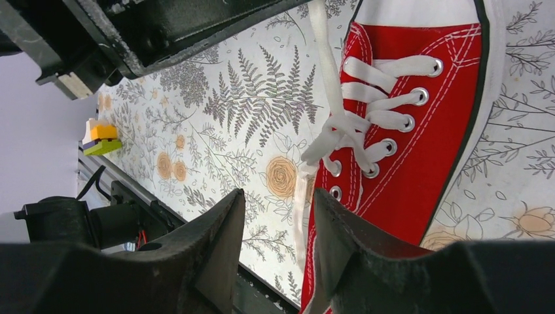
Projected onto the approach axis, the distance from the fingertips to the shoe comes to 45 millimeters.
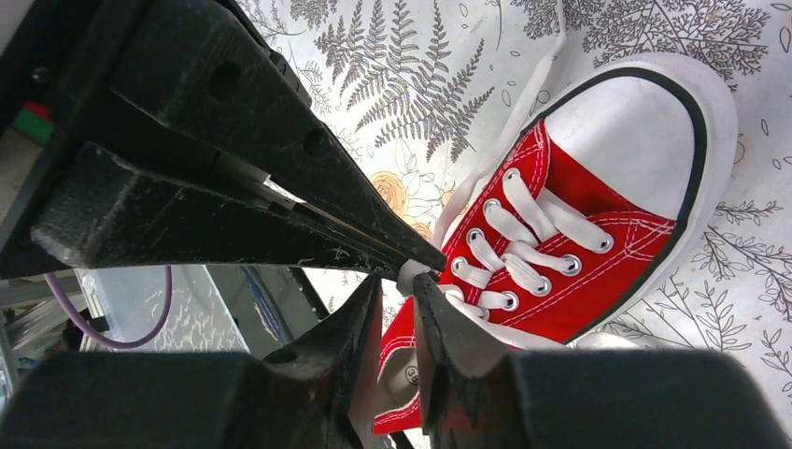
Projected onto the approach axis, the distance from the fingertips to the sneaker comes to 26 millimeters.
